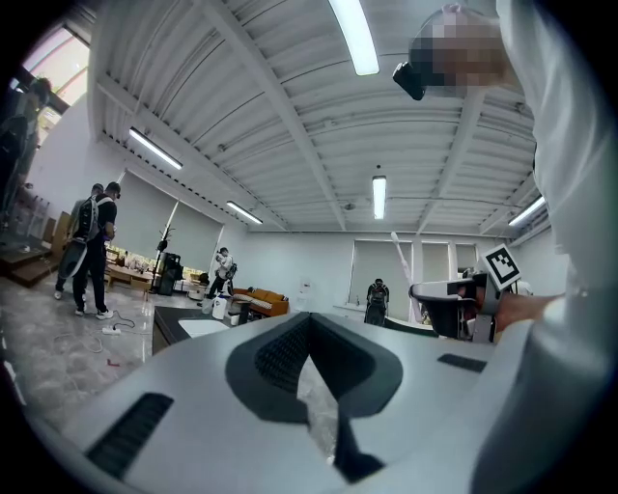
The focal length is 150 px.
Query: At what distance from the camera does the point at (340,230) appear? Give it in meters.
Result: 4.02 m
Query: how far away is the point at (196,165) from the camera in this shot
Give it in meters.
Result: 2.40 m
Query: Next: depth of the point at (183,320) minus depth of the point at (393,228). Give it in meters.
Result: -2.80 m
